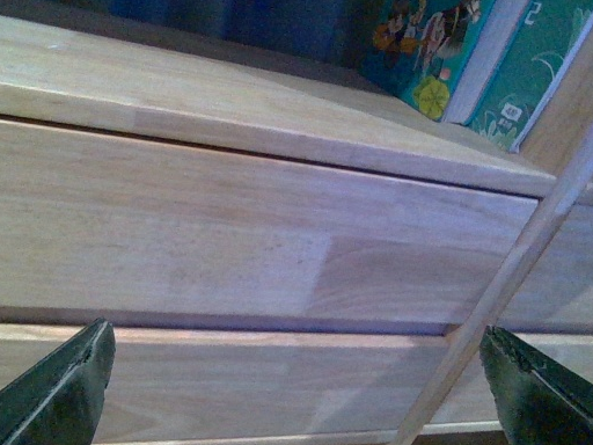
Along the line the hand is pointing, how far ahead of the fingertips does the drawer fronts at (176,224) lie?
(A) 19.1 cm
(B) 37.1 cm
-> A
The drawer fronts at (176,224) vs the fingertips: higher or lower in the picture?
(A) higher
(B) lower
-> A
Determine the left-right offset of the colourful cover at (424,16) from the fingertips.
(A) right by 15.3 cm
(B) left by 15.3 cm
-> A
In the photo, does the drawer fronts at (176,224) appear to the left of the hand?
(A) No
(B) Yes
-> B
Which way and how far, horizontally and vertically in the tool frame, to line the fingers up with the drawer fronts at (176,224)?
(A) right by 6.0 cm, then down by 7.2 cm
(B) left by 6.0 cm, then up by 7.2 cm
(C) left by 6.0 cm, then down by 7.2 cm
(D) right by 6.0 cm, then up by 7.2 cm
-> C
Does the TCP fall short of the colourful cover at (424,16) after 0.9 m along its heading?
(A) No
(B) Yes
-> A
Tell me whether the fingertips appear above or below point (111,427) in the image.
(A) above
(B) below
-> A
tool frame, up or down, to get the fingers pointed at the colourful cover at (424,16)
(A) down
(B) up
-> B
